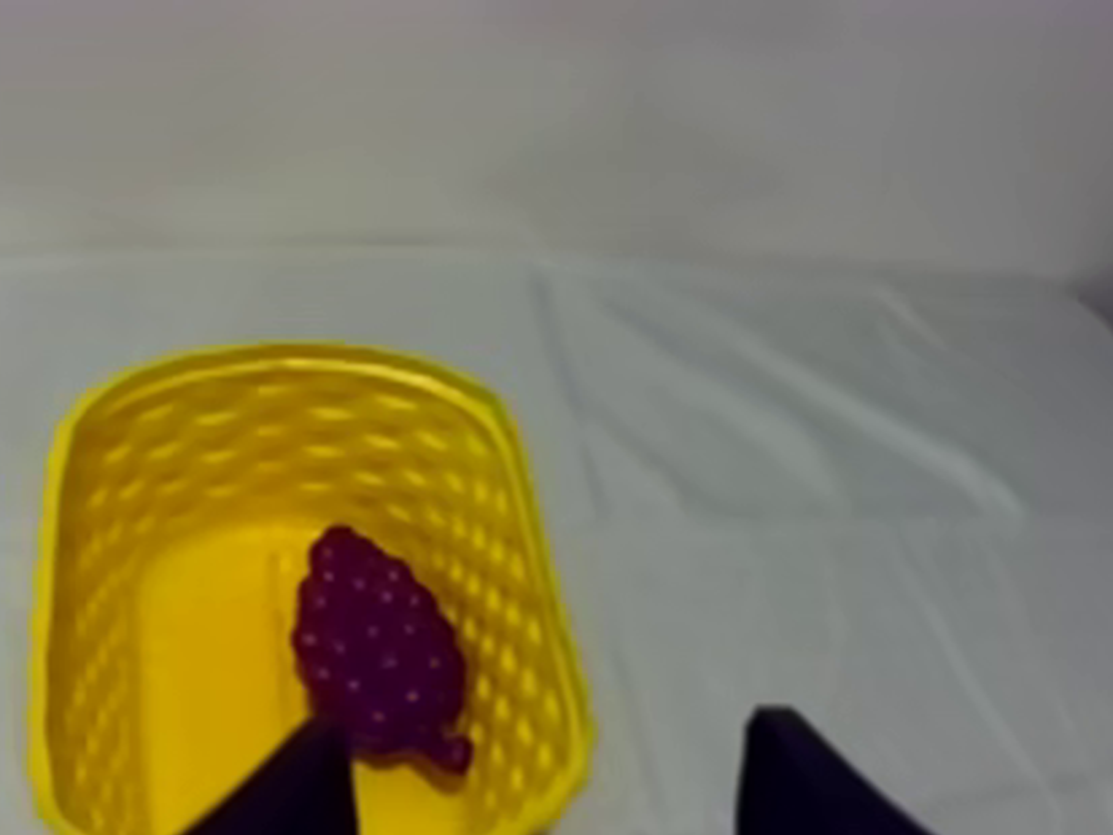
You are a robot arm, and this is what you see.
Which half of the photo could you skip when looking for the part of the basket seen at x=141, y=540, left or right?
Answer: Right.
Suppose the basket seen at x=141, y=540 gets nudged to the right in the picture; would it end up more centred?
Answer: Yes.
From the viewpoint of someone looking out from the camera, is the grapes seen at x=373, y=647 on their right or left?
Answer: Left.
